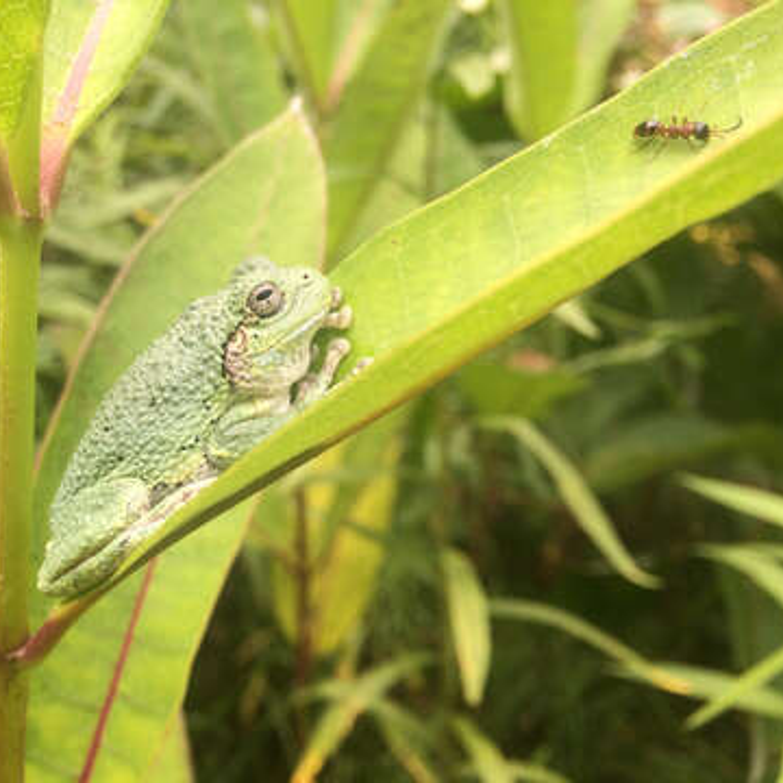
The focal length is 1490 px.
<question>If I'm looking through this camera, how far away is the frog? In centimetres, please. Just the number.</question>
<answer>14.8</answer>
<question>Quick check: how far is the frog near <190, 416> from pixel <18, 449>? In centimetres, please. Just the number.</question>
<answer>3.6</answer>
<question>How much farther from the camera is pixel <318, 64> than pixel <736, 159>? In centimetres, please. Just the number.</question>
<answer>8.8</answer>
